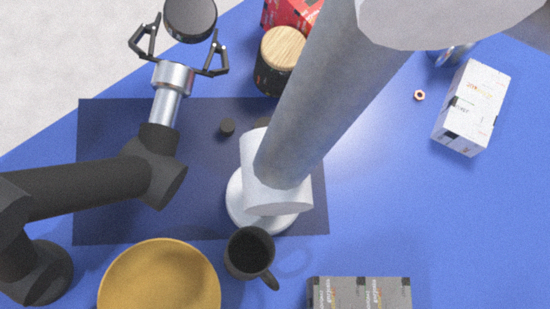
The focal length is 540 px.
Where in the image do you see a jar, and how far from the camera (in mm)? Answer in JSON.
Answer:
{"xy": [277, 59], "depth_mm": 920}

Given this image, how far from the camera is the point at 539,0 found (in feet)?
0.947

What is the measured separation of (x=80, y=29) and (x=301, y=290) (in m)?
1.189

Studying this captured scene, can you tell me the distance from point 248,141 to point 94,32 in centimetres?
112.6

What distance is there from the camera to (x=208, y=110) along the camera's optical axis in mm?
1012

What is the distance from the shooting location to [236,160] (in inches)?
38.99

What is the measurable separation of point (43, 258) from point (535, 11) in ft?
2.261

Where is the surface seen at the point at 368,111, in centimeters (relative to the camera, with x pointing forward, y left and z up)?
(105.6, -18.2, 8.4)

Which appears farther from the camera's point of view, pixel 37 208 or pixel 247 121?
pixel 247 121

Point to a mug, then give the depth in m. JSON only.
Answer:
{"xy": [251, 255], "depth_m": 0.938}

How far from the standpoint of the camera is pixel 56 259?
0.777 metres

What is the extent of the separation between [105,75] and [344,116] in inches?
52.68

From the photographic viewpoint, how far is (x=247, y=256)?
0.937 meters

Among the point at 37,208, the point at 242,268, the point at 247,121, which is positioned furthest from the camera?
the point at 247,121

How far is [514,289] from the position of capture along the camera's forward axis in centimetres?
98.7

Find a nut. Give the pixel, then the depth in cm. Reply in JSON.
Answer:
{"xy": [420, 94], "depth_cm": 107.6}

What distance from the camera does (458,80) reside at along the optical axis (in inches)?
41.30

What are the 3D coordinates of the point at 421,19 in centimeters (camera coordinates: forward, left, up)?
(29.8, -8.0, 7.4)

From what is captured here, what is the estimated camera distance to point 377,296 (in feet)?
2.913

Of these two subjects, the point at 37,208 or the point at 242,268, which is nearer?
the point at 37,208

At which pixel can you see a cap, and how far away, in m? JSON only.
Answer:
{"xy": [227, 127], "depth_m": 0.976}
